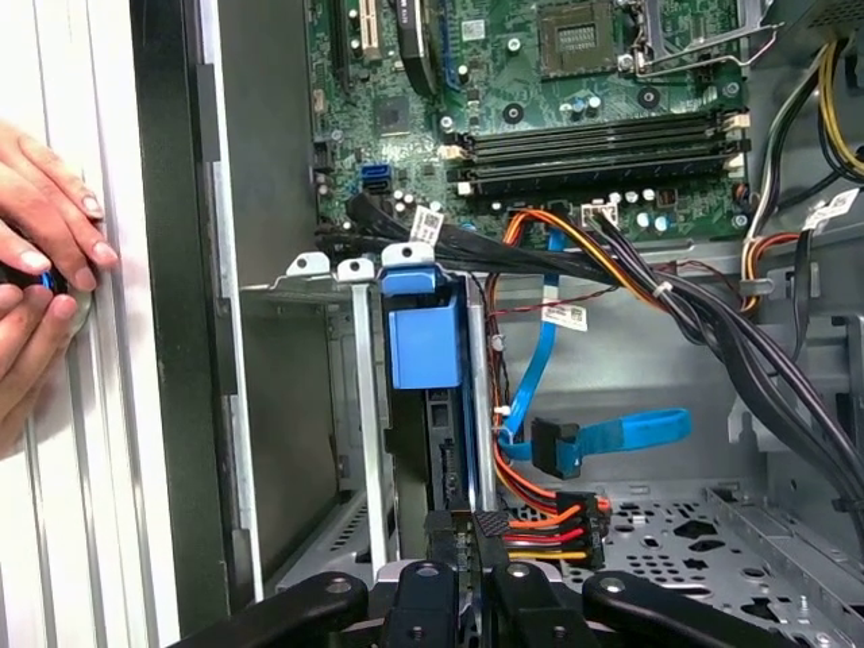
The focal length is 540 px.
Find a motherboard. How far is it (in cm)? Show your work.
Pixel: (478, 111)
Edges: (313, 120), (747, 120)
Apparent span = 747 - 313 = 434 px
True span: about 24.0 cm
Depth = focal length * true span / apparent span = 540 * 24.0 / 434 = 29.9 cm
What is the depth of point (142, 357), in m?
0.364
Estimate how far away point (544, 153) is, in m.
0.297
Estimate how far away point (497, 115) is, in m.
0.309
